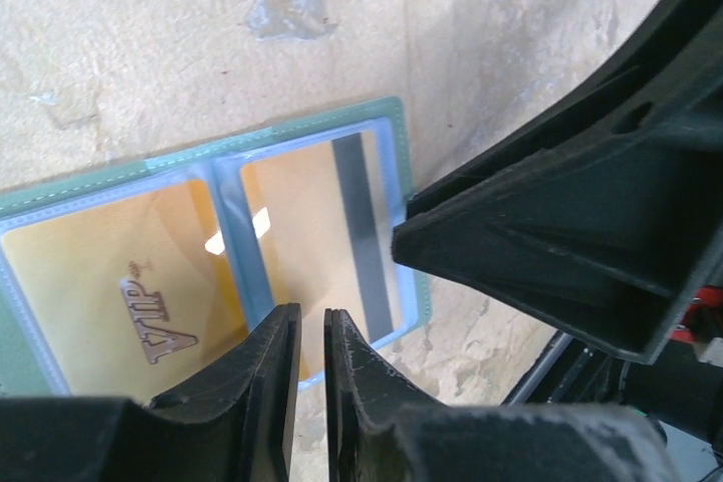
Question: Do we move right or left to line up with the card holder at (141, 266)?
Answer: left

Question: what is distance of the card holder at (141, 266) to the camera
[cm]
Answer: 13.5cm

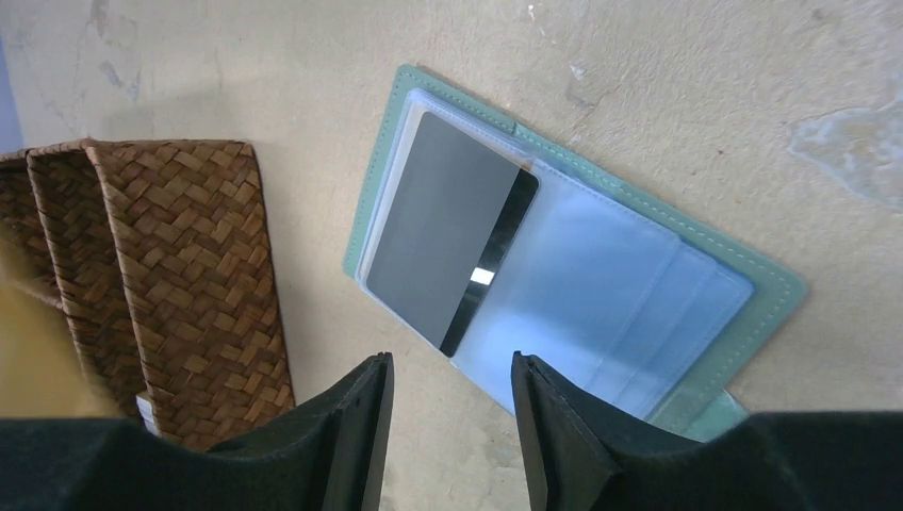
Question: Do we move right or left to line up with the small grey-green card holder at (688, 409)?
Answer: right

Question: what is distance of the small grey-green card holder to the camera
[cm]
Answer: 15.2cm

